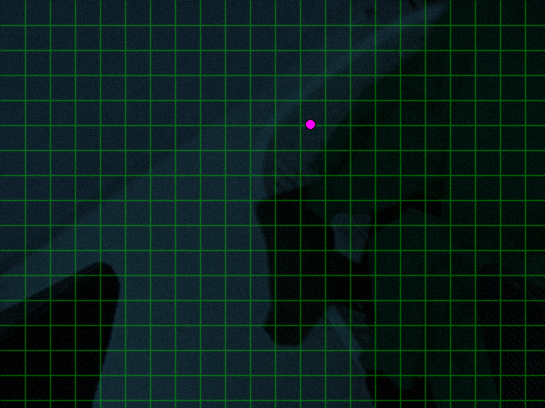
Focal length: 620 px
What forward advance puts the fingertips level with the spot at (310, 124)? 29.6cm
